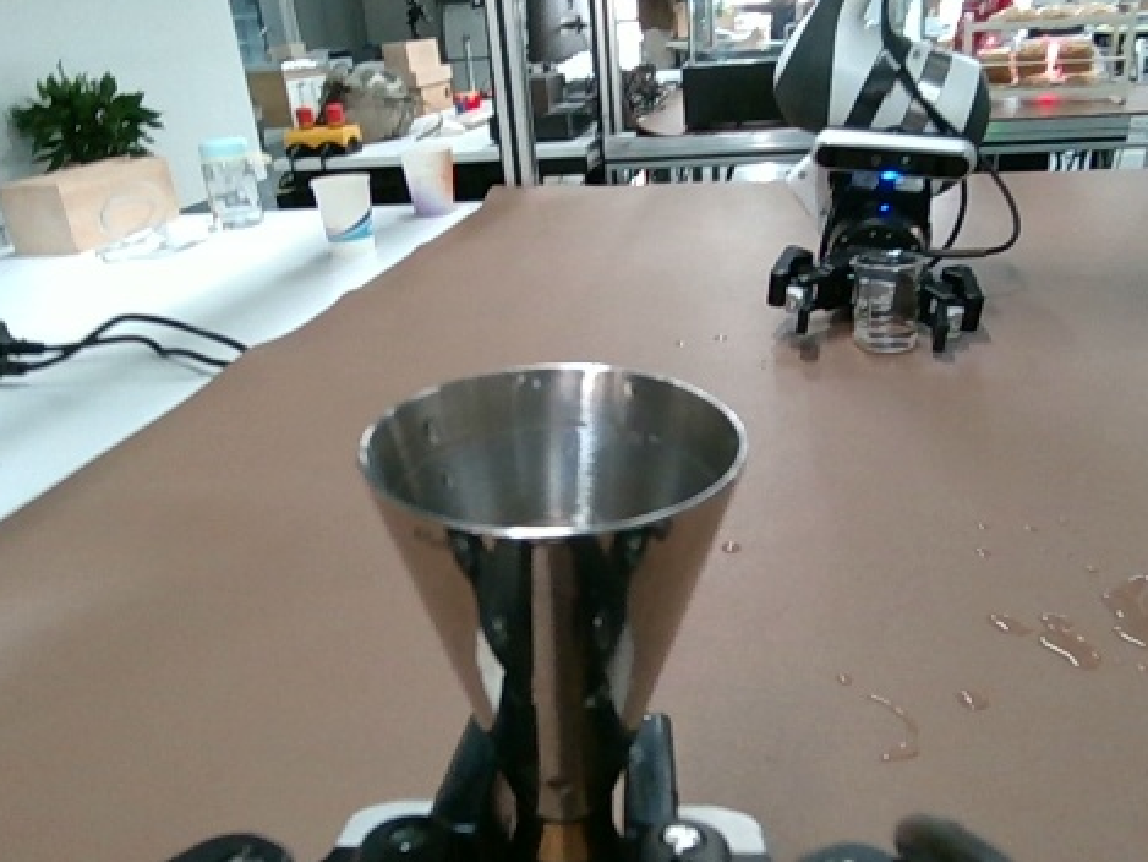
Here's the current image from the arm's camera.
gripper aperture needed for the cup at (889, 273)?
Answer:
Around 1.7 in
So how long's the cup at (889, 273)?
Answer:
Around 2.7 in
Is the cup at (889, 273) farther from the camera than the silver jigger, or is it the other way around?
Answer:
The cup
